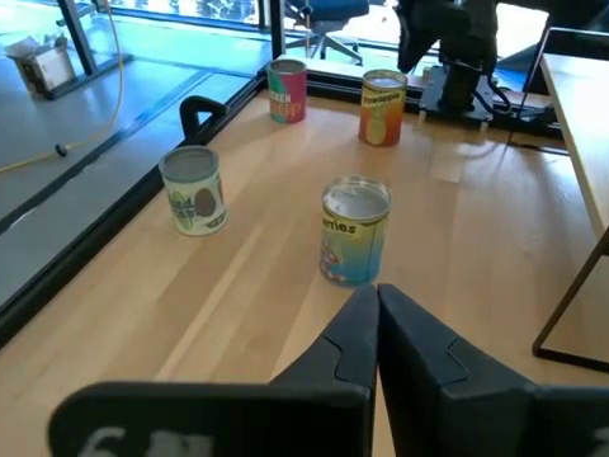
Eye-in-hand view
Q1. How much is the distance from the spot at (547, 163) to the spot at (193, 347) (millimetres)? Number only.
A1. 579

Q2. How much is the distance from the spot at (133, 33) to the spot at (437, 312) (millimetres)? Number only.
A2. 4113

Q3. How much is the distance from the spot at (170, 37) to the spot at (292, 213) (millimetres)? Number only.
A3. 3724

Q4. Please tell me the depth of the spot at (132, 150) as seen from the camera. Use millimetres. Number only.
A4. 2305

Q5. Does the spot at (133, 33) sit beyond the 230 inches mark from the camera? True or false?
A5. False

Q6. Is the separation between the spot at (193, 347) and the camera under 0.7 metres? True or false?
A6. True

